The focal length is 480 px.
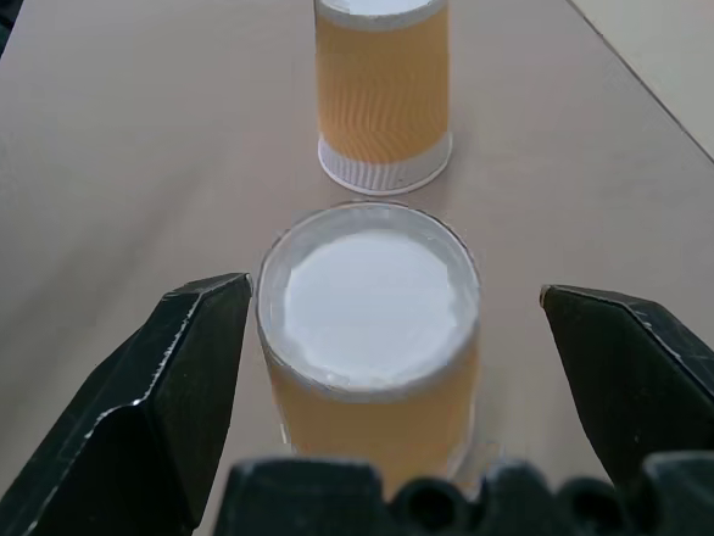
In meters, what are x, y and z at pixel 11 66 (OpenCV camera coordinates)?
(-0.240, -0.141, 0.335)

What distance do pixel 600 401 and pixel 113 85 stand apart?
1.107ft

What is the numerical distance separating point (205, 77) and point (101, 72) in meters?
0.075

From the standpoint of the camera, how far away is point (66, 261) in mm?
224

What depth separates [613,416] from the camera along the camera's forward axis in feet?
0.247

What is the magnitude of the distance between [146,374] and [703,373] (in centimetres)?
7.2

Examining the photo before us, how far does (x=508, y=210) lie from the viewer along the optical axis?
0.750ft

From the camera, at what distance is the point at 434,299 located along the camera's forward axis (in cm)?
10.9

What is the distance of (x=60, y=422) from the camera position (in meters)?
0.057

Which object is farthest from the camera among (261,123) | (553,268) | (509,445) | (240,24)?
(240,24)

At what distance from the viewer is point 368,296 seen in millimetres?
110

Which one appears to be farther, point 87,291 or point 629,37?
point 629,37

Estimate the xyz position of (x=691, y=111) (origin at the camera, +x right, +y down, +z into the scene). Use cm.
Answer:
(18.7, -8.8, 26.4)

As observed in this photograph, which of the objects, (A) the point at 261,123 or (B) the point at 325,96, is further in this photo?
(A) the point at 261,123

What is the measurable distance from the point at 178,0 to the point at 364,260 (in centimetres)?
37.5

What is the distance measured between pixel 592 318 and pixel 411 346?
36mm

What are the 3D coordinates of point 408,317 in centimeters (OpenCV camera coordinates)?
(1.2, 1.1, 10.6)

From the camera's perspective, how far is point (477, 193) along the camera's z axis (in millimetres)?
237

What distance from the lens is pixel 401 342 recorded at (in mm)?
102

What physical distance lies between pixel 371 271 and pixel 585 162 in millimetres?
182

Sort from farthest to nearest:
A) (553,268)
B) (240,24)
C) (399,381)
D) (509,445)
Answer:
(240,24)
(553,268)
(509,445)
(399,381)

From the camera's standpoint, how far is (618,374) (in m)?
0.075

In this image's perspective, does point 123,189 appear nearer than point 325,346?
No
